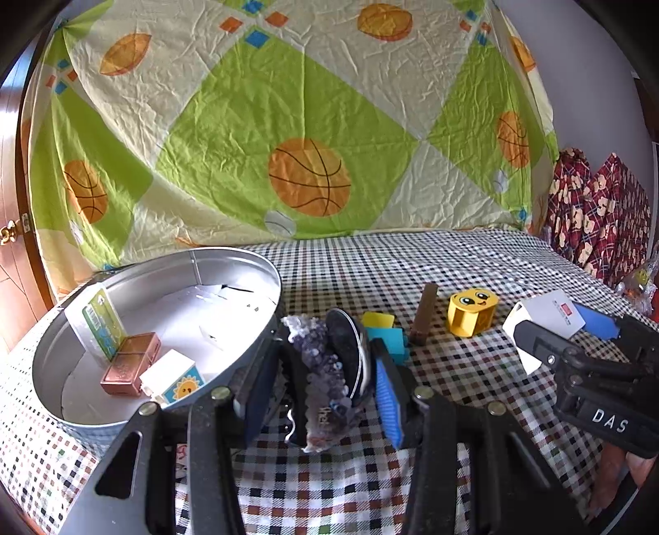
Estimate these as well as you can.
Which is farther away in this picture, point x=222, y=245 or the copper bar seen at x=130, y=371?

Point x=222, y=245

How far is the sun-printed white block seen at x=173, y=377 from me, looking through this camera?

14.3 cm

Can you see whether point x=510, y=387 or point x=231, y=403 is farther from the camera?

Point x=510, y=387

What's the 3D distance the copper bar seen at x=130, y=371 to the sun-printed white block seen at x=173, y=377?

6.5 cm

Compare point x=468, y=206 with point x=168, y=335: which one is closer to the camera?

Point x=168, y=335

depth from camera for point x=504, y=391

15.0 cm

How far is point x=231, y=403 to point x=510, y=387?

20.8 cm

